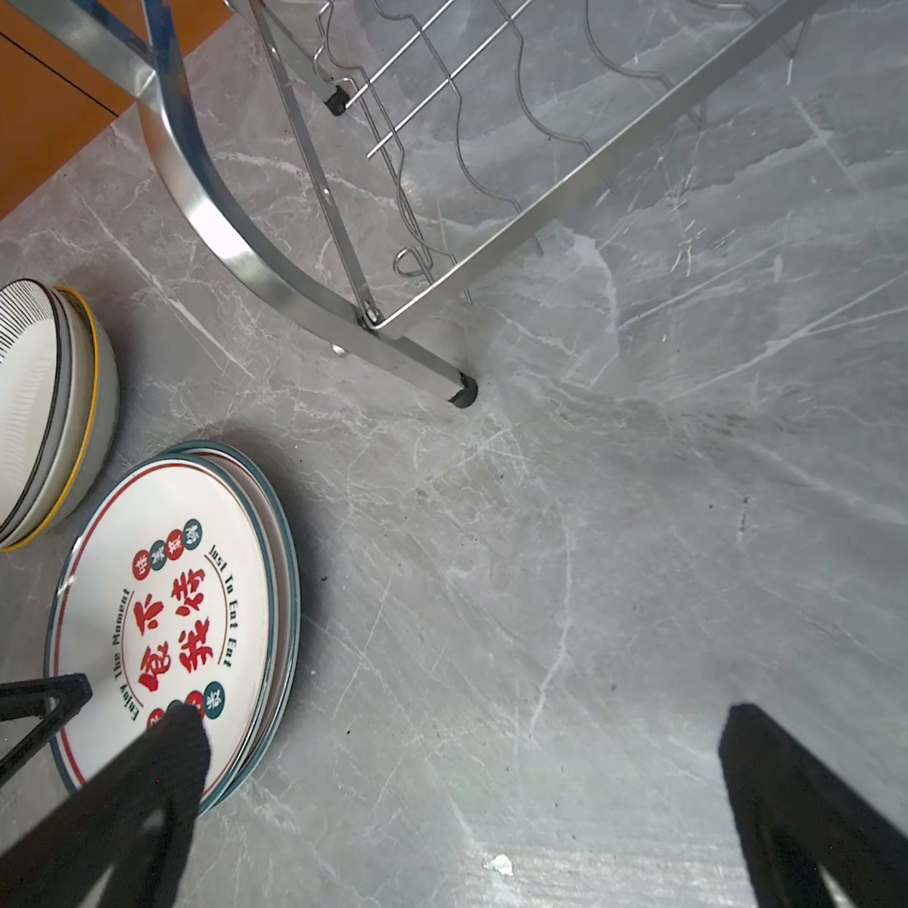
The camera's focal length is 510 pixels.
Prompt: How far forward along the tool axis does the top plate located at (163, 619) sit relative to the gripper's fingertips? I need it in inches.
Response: 7.1in.

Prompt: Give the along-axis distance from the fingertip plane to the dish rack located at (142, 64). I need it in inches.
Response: 5.1in.

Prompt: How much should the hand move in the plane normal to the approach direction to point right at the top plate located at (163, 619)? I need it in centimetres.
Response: Left 20.0cm, then down 15.1cm.

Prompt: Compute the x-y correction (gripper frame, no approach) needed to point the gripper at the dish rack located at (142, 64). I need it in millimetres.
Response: Left 105mm, then up 116mm.

